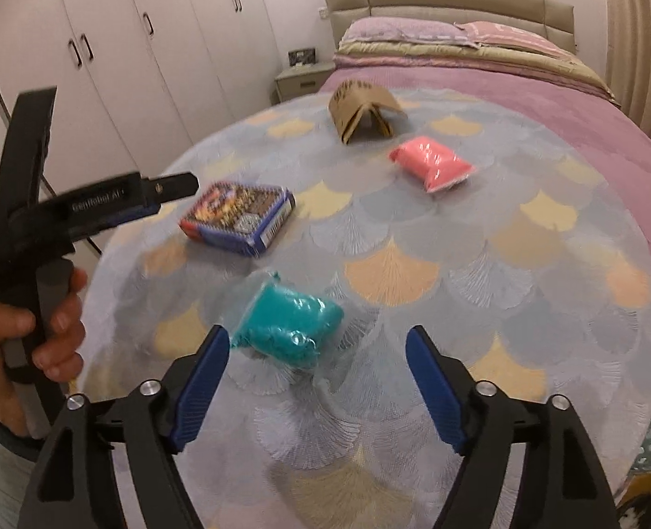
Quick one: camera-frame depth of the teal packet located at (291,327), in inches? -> The camera is 5.5 in from the teal packet located at (291,327).
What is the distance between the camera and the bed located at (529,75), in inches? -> The bed located at (529,75) sits about 37.5 in away.
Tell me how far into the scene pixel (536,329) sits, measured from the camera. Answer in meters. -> It's roughly 0.130 m from the lens.
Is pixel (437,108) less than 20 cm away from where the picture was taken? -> nope
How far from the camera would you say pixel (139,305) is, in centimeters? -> Around 20.1 cm.
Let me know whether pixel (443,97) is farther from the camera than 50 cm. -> nope
